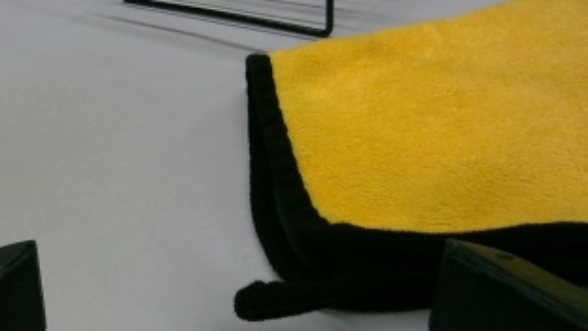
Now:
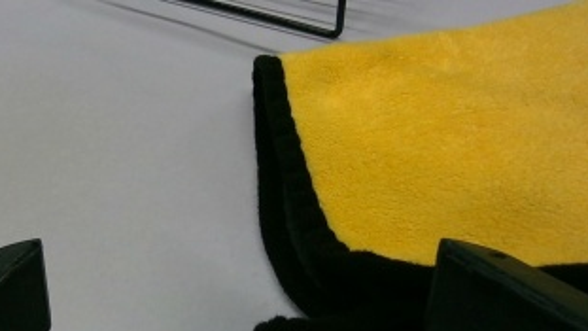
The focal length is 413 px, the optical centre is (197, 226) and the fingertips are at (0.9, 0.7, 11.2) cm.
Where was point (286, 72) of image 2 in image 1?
[274, 68]
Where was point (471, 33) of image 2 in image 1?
[455, 22]
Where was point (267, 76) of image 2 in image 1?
[256, 72]
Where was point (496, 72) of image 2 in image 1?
[477, 57]
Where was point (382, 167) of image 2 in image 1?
[365, 150]
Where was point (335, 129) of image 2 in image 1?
[321, 118]
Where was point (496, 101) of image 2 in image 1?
[476, 83]
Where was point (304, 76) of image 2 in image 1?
[292, 71]
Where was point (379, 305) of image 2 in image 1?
[359, 276]
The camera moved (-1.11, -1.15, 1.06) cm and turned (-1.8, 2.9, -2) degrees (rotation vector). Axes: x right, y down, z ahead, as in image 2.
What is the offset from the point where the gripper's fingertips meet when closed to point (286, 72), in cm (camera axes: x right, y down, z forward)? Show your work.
Same point in image 1: (274, 68)
Lens distortion: small
With the camera's turn undone = (274, 68) rotated by (1.8, -2.9, 2) degrees = (259, 57)
Shift in x = 259 - 286 = -27 px
Pixels from centre = 259 - 197 = 62 px
Depth = (focal length * move right - pixels from centre * move ahead) / shift = (413 * (-1.11) - 62 * 1.06) / (-27) = (-458.43 - 65.72) / (-27) = -524.15 / (-27) = 19.4 cm
Right of the camera = (x - centre x) * depth / focal length = (286 - 197) * 19.4 / 413 = 4.2 cm
Down from the camera = (y - centre y) * depth / focal length = (72 - 226) * 19.4 / 413 = -7.2 cm
Offset = (right, down, depth) - fingertips = (4.2, -7.2, 19.4) - (0.9, 0.7, 11.2) = (3.3, -7.9, 8.2) cm
Between the fingers? no
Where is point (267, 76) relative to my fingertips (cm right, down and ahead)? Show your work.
Same point in image 1: (256, 72)
Lens distortion: small
With the camera's turn undone = (256, 72) rotated by (1.8, -2.9, 2) degrees = (241, 60)
Shift in x = 241 - 267 = -26 px
Pixels from centre = 241 - 197 = 44 px
Depth = (focal length * move right - pixels from centre * move ahead) / shift = (413 * (-1.11) - 44 * 1.06) / (-26) = (-458.43 - 46.64) / (-26) = -505.07 / (-26) = 19.4 cm
Right of the camera = (x - centre x) * depth / focal length = (267 - 197) * 19.4 / 413 = 3.3 cm
Down from the camera = (y - centre y) * depth / focal length = (76 - 226) * 19.4 / 413 = -7.0 cm
Offset = (right, down, depth) - fingertips = (3.3, -7.0, 19.4) - (0.9, 0.7, 11.2) = (2.4, -7.7, 8.2) cm
Between the fingers? no
